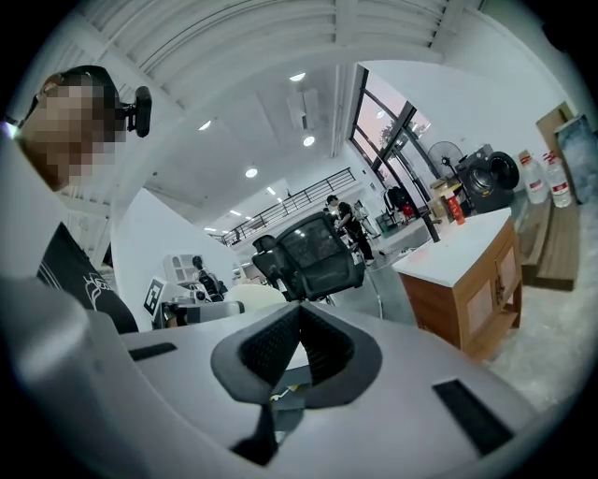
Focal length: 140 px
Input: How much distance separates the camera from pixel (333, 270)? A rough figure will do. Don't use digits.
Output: four feet
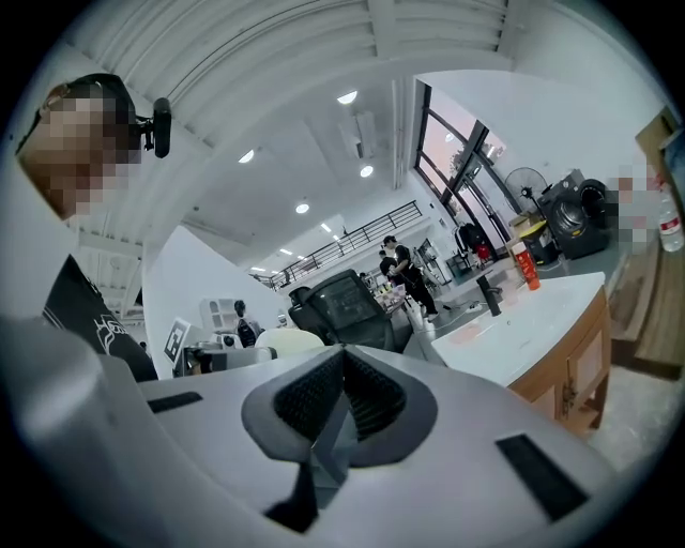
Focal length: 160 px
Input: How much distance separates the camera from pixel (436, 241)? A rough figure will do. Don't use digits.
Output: twenty feet
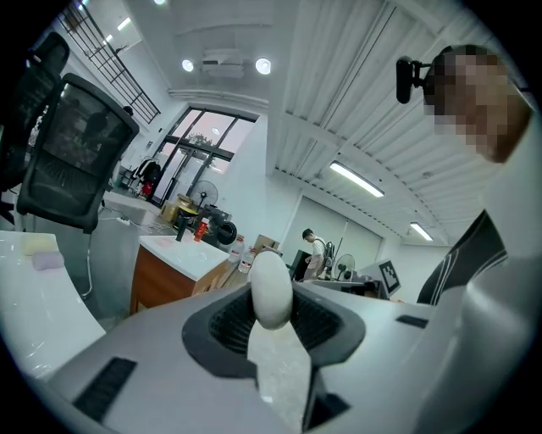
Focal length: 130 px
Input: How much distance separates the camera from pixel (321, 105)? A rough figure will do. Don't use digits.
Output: four feet
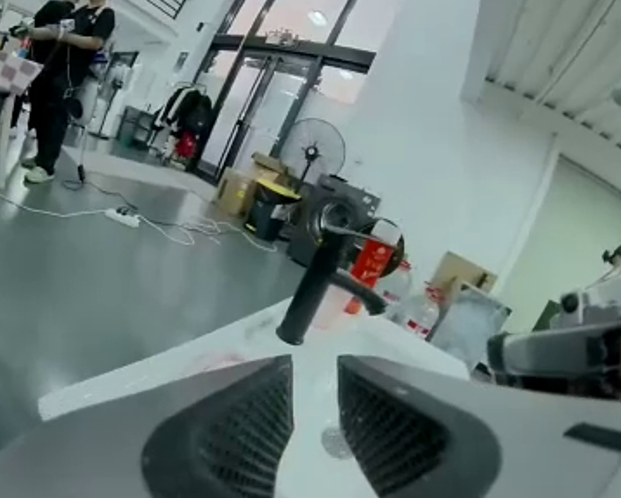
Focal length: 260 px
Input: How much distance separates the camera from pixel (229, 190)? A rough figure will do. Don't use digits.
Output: ten feet
